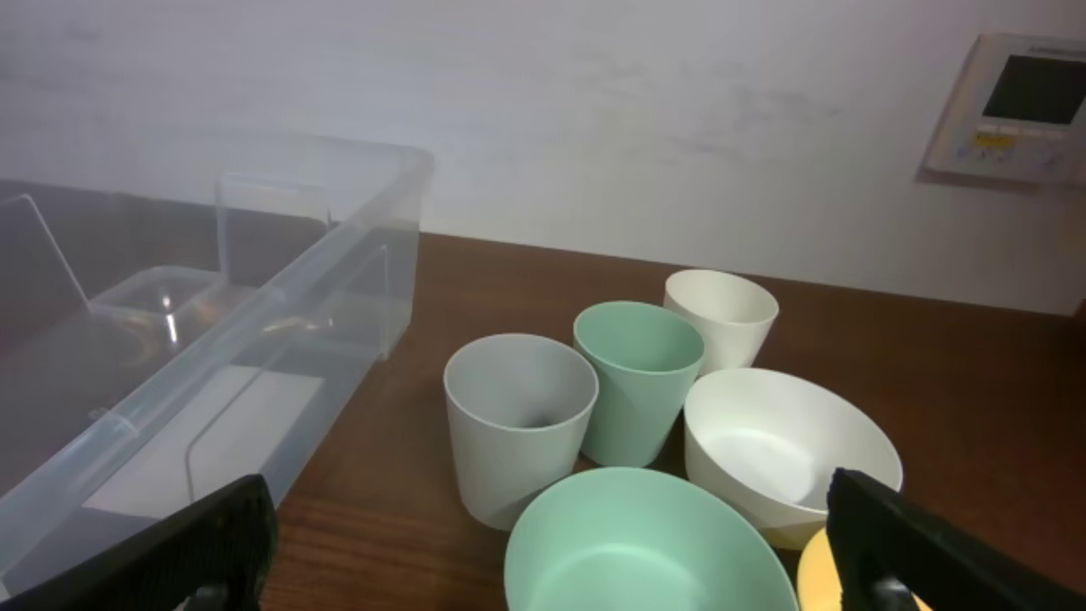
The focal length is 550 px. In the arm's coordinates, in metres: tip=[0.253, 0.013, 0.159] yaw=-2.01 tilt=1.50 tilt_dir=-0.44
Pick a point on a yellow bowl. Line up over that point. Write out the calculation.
Yellow bowl: pixel (817, 582)
Where the gripper would land: below the image
Error right in the image ~ 0.132 m
Error up in the image ~ 0.082 m
Image right, in the arm's axes = (cos(yaw), sin(yaw)) = (cos(-2.01), sin(-2.01)) = (-0.425, -0.905)
Image up, in the arm's axes = (-sin(yaw), cos(yaw)) = (0.905, -0.425)
Move = error right * image right + error up * image up = 0.132 * (-0.425, -0.905) + 0.082 * (0.905, -0.425) = (0.018, -0.154) m
Goal = tip + move = (0.253, 0.013) + (0.018, -0.154) = (0.271, -0.141) m
Distance to move = sqrt(0.018**2 + (-0.154)**2) = 0.155 m
Lined up before moving (within 0.02 m)? 0.155 >= 0.02, so no
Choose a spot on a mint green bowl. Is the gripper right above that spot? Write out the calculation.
Mint green bowl: pixel (628, 542)
Where the gripper would land: below the image
Error right in the image ~ 0.062 m
Error up in the image ~ 0.121 m
Image right, in the arm's axes = (cos(yaw), sin(yaw)) = (cos(-2.01), sin(-2.01)) = (-0.425, -0.905)
Image up, in the arm's axes = (-sin(yaw), cos(yaw)) = (0.905, -0.425)
Move = error right * image right + error up * image up = 0.062 * (-0.425, -0.905) + 0.121 * (0.905, -0.425) = (0.083, -0.108) m
Goal = tip + move = (0.253, 0.013) + (0.083, -0.108) = (0.336, -0.095) m
Distance to move = sqrt(0.083**2 + (-0.108)**2) = 0.136 m
Lined up (within 0.02 m)? 0.136 >= 0.02, so no
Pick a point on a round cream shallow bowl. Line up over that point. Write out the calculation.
Round cream shallow bowl: pixel (774, 431)
Where the gripper would land: below the image
Error right in the image ~ 0.173 m
Error up in the image ~ 0.216 m
Image right, in the arm's axes = (cos(yaw), sin(yaw)) = (cos(-2.01), sin(-2.01)) = (-0.425, -0.905)
Image up, in the arm's axes = (-sin(yaw), cos(yaw)) = (0.905, -0.425)
Move = error right * image right + error up * image up = 0.173 * (-0.425, -0.905) + 0.216 * (0.905, -0.425) = (0.122, -0.248) m
Goal = tip + move = (0.253, 0.013) + (0.122, -0.248) = (0.375, -0.235) m
Distance to move = sqrt(0.122**2 + (-0.248)**2) = 0.276 m
Lined up before moving (within 0.02 m)? 0.276 >= 0.02, so no
